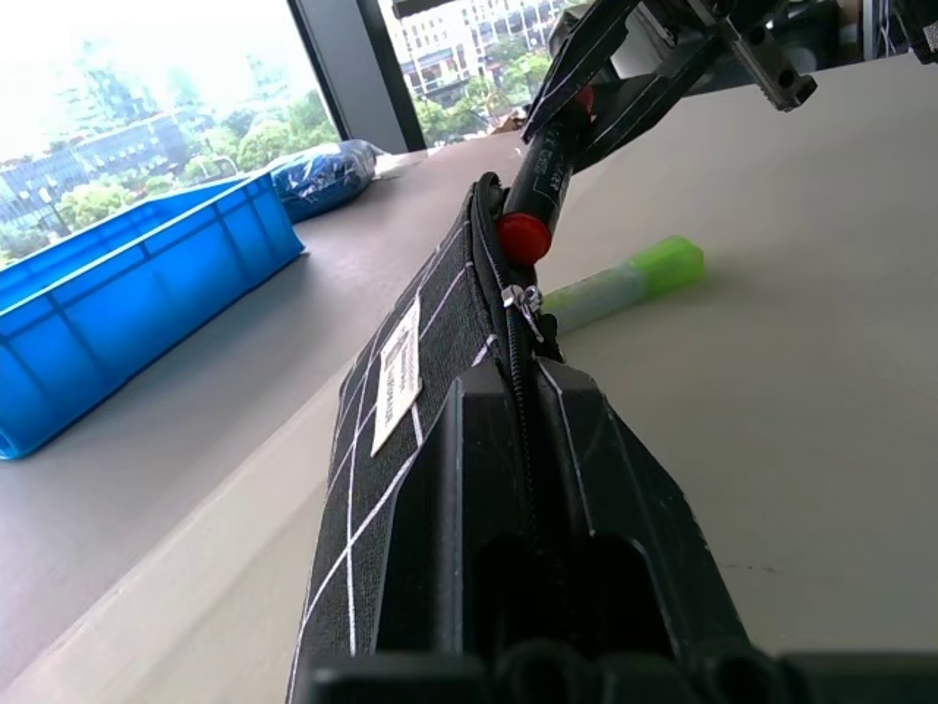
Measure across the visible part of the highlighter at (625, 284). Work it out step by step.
Physical size ≈ 2.0 cm
Edge pixels: (616, 266), (634, 303)
Size in pixels = sqrt((634 - 616)^2 + (303 - 266)^2) = 41 px
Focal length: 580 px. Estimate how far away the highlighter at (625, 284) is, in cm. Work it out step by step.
Depth = focal length * physical size / size in pixels = 580 * 2.0 / 41 = 28.3 cm
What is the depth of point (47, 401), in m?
0.375
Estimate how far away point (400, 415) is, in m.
0.150
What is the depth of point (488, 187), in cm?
17.9
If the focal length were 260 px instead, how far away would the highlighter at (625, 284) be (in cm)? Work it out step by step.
Depth = focal length * physical size / size in pixels = 260 * 2.0 / 41 = 12.7 cm
